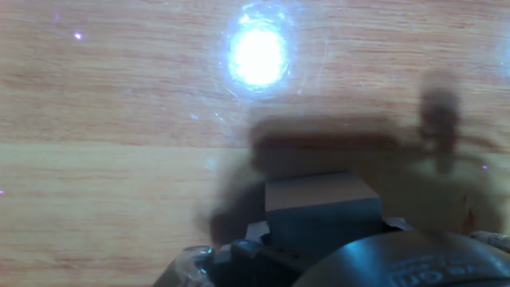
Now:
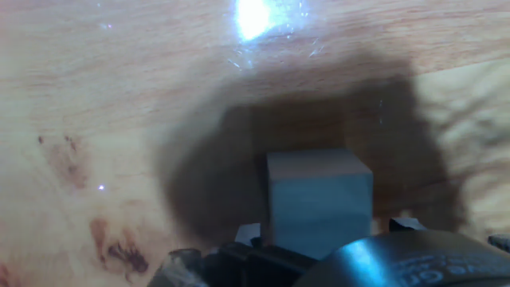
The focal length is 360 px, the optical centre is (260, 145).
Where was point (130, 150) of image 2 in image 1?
out of view
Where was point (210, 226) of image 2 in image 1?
out of view
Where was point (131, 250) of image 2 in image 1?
out of view
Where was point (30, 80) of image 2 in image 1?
out of view
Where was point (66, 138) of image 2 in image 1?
out of view
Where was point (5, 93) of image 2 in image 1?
out of view
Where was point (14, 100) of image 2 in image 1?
out of view
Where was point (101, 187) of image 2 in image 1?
out of view
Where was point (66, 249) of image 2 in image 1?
out of view
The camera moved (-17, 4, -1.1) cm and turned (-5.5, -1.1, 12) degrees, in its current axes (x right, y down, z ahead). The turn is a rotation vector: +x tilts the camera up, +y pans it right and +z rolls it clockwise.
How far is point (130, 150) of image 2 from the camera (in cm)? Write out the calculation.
Match in image 1: out of view, so can't triangulate
Estimated depth ≈ 26.4 cm
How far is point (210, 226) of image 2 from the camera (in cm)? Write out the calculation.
Match in image 1: out of view, so can't triangulate
Estimated depth ≈ 28.1 cm
